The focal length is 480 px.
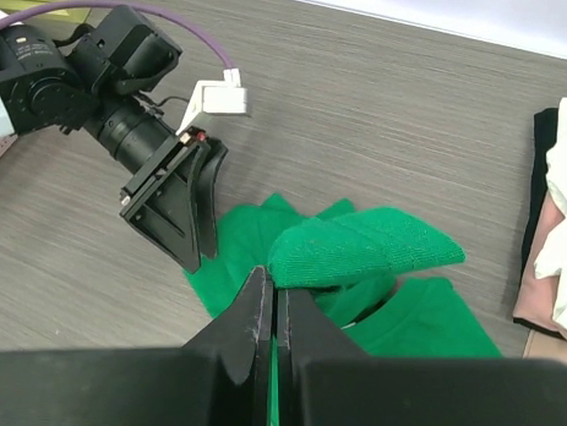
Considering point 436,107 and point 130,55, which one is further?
point 436,107

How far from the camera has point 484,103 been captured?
556 millimetres

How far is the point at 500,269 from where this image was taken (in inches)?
18.88

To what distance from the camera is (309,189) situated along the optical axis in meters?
0.553

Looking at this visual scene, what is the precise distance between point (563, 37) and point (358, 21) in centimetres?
24.8

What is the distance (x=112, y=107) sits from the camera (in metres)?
0.449

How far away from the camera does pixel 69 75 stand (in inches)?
15.46

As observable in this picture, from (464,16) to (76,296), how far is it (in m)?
0.579

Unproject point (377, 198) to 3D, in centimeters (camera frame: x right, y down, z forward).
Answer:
(10.5, -1.5, 53.3)

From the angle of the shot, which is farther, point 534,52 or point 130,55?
point 534,52

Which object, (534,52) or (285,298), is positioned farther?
(534,52)

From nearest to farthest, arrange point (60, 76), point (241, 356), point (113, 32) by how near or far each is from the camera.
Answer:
point (241, 356), point (60, 76), point (113, 32)

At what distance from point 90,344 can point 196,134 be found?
0.874ft

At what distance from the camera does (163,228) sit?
1.461 ft

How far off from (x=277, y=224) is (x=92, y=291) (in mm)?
229

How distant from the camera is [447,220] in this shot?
50.9cm

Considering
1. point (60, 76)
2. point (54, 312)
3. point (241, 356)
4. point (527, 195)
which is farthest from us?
point (54, 312)

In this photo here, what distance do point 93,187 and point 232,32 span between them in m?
0.284

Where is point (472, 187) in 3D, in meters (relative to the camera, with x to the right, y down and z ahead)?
(0.205, -0.027, 0.518)

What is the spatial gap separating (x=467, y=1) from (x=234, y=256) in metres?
0.412

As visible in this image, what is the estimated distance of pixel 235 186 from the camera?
1.878 feet

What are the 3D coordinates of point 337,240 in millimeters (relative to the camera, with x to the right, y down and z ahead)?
(15, 8, 136)

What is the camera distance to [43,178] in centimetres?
63.0
